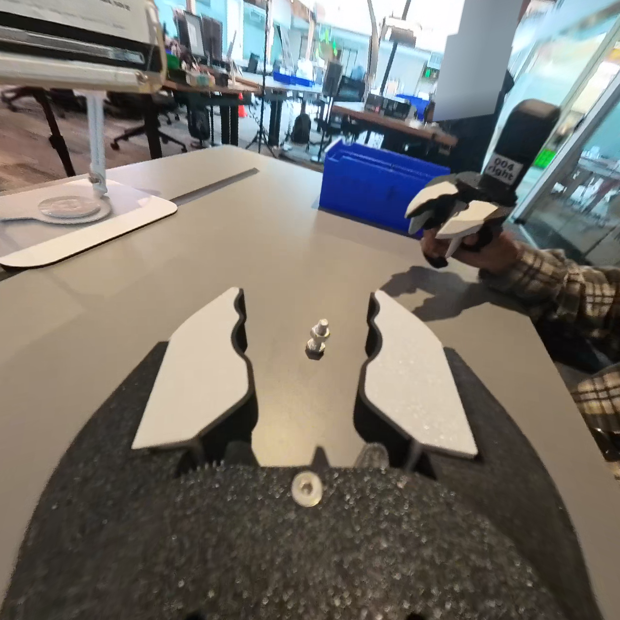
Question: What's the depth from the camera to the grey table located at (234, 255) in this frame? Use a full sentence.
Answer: The grey table located at (234, 255) appears at a camera distance of 35.7 cm.

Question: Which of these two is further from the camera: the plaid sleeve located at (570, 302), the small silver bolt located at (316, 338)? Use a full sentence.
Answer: Comparing the small silver bolt located at (316, 338) and the plaid sleeve located at (570, 302), the more distant object is the plaid sleeve.

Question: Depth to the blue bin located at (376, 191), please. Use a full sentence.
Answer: From the lens, the blue bin located at (376, 191) is about 50.7 cm away.

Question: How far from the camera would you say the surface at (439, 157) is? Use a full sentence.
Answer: The distance from the camera to the surface at (439, 157) is 165.1 cm.

